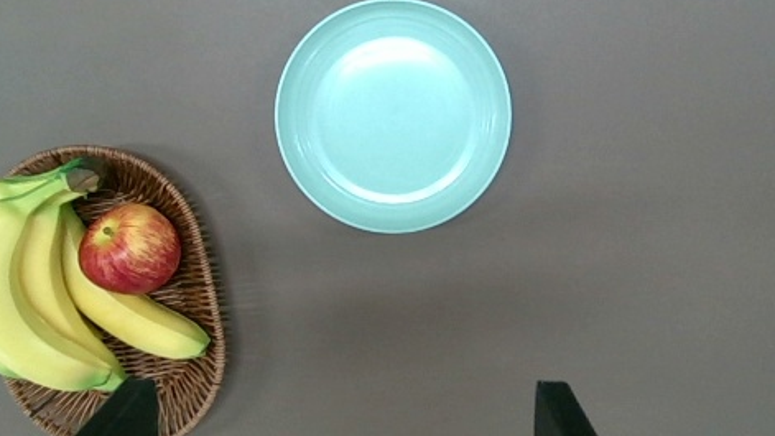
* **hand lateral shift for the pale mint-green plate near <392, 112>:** right by 13 millimeters
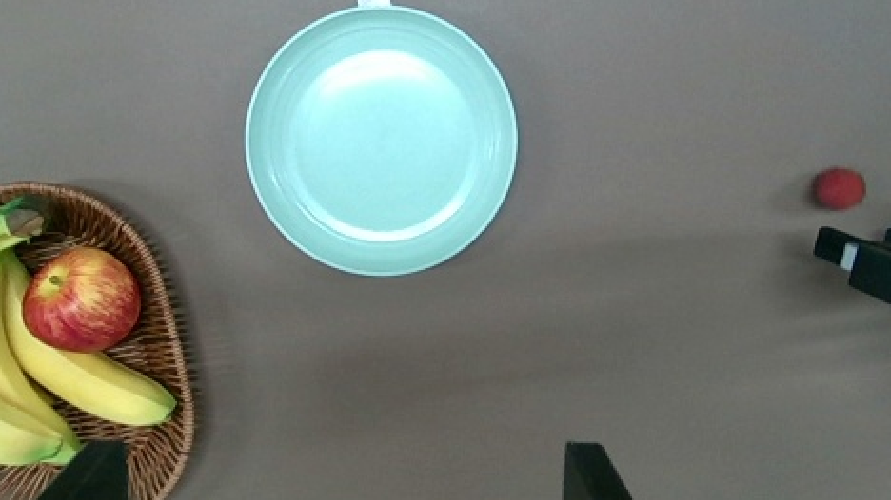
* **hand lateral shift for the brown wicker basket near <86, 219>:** left by 220 millimeters
